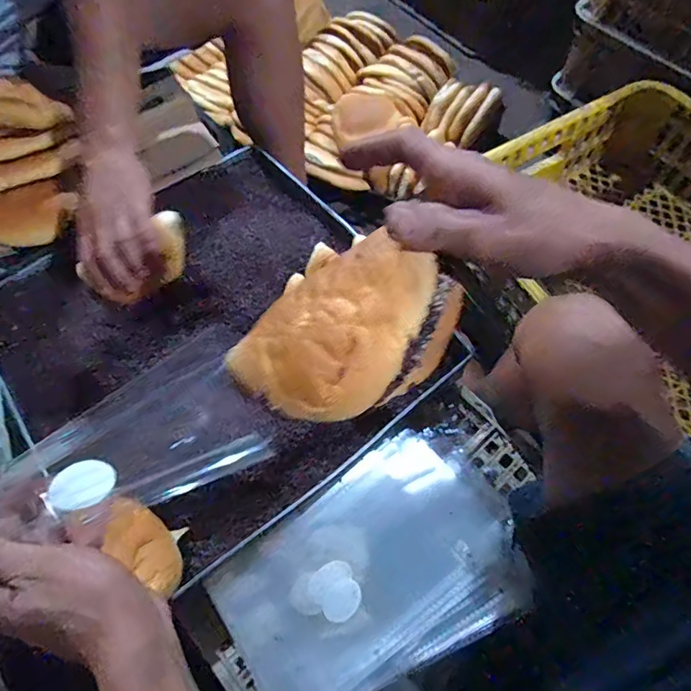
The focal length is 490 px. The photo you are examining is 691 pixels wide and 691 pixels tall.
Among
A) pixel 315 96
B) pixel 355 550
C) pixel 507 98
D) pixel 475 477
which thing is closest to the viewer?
pixel 355 550

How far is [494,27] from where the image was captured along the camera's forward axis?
1205 mm

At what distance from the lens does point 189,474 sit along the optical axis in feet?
1.688

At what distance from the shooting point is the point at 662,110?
75.0 centimetres

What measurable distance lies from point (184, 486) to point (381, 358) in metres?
0.350

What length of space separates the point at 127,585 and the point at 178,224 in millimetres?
400

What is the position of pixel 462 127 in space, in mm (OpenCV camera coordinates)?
(235, -439, 977)

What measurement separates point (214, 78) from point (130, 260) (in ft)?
1.189

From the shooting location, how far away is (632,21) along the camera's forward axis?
2.604ft

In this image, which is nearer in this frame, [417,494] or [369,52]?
[417,494]

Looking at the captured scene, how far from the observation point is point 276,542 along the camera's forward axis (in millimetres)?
471

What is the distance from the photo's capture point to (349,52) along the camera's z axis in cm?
107.7

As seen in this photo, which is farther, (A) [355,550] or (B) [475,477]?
(B) [475,477]

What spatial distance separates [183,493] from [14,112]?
483mm

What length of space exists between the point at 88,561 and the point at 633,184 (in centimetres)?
93.4

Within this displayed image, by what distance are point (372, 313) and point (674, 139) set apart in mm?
781

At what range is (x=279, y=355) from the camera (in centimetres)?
26.0

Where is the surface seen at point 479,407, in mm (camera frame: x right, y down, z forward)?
(162, 74, 585)

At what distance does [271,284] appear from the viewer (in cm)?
58.9

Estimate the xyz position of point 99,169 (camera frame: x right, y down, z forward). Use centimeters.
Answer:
(-27.5, -19.7, 54.4)

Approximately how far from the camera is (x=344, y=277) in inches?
10.37

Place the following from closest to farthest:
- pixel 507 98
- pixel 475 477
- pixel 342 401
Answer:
pixel 342 401 → pixel 475 477 → pixel 507 98

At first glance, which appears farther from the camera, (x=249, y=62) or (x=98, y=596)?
(x=249, y=62)
